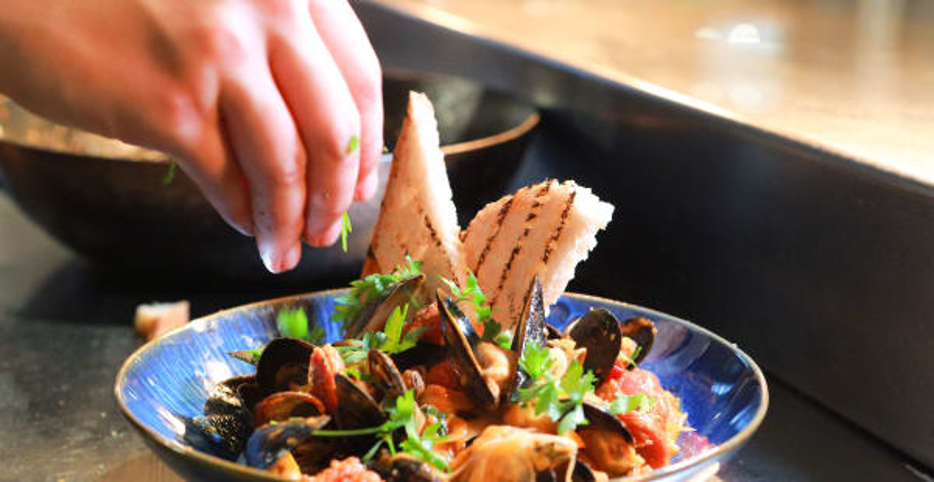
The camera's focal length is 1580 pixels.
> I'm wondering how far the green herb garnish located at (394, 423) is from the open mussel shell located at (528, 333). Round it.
Around 7cm
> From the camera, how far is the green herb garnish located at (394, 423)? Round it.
Around 57cm
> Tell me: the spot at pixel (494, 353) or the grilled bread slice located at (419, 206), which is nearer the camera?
The spot at pixel (494, 353)
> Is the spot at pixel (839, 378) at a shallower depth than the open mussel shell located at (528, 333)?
No
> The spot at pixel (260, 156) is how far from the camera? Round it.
Around 54cm
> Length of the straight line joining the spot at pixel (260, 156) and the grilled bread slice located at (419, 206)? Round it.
Around 16cm
